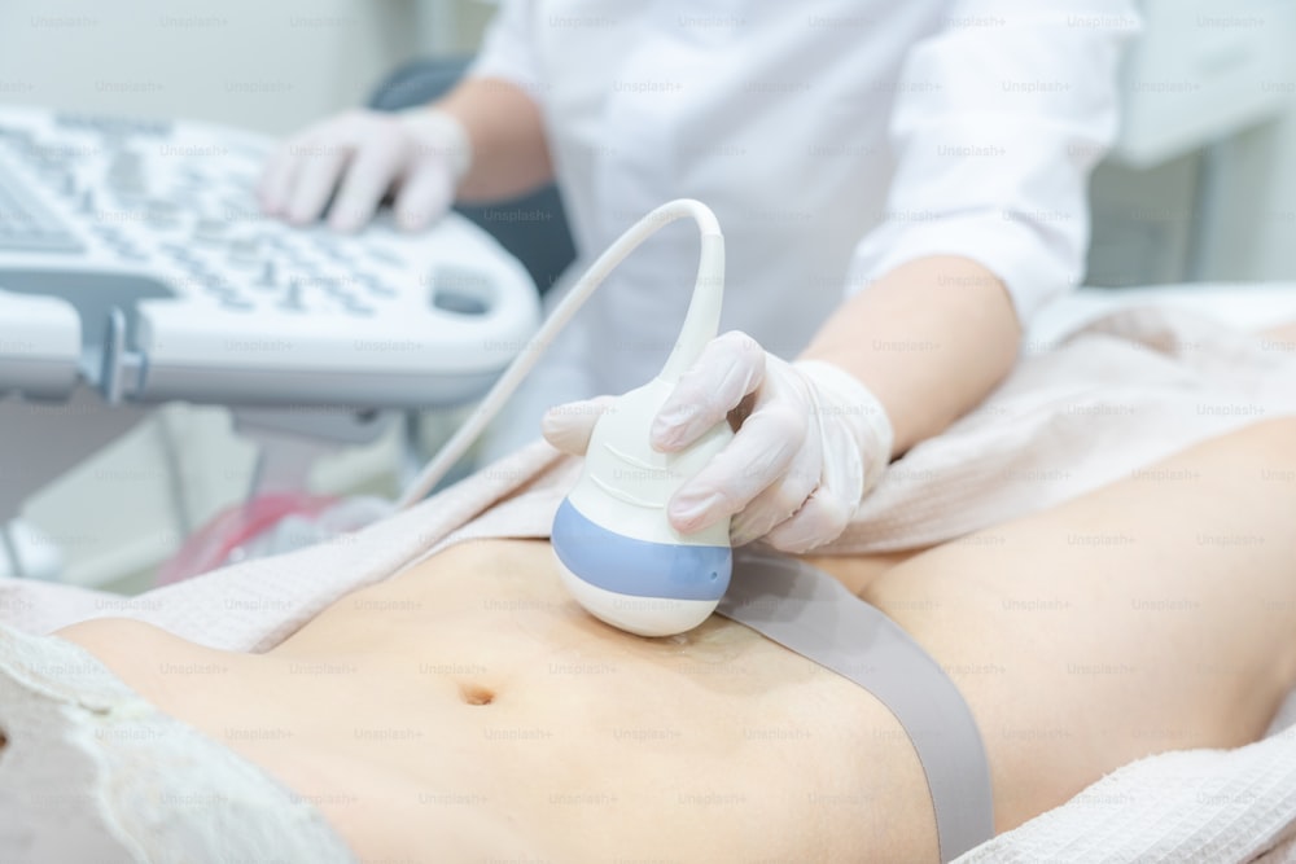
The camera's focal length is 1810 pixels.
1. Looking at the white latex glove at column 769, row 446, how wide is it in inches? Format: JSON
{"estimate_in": 3.2}
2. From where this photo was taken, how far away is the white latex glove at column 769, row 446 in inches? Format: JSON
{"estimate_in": 30.1}
